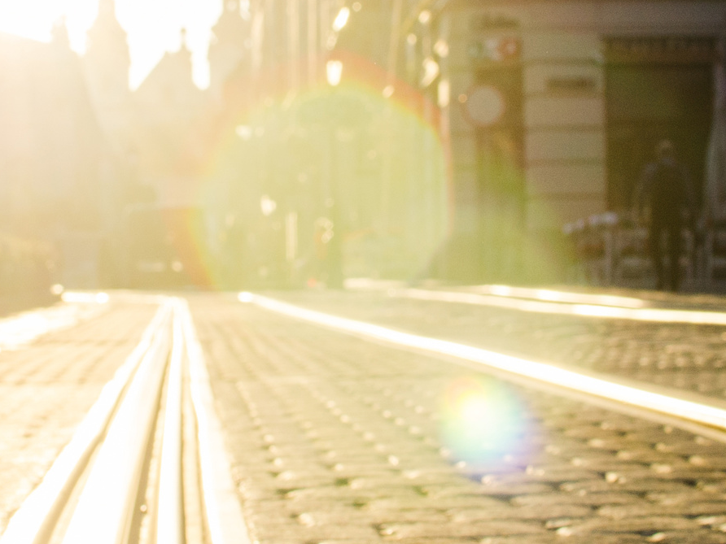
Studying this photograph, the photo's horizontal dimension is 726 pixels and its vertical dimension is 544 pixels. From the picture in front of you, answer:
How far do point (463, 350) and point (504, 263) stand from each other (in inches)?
809

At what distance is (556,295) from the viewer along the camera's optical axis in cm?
2100

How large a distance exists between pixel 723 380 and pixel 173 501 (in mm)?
4184

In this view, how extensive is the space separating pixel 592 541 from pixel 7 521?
53.7 inches

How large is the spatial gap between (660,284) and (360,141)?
2609cm

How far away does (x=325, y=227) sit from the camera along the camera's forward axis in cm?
4347

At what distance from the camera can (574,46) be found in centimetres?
3119

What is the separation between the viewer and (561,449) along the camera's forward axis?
5.69 metres

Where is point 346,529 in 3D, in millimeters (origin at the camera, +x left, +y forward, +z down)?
(43, 4104, 606)

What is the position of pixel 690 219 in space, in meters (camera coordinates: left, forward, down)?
(-4.73, 25.51, -0.79)

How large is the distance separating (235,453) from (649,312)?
8760mm

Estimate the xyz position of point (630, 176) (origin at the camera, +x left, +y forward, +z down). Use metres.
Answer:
(-4.80, 31.56, -1.75)

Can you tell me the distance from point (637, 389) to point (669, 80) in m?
24.7

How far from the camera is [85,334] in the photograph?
16.2 meters

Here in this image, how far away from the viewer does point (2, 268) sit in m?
27.6

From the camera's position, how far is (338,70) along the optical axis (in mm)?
43342

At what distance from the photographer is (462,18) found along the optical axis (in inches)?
1247

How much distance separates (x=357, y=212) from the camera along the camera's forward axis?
1970 inches
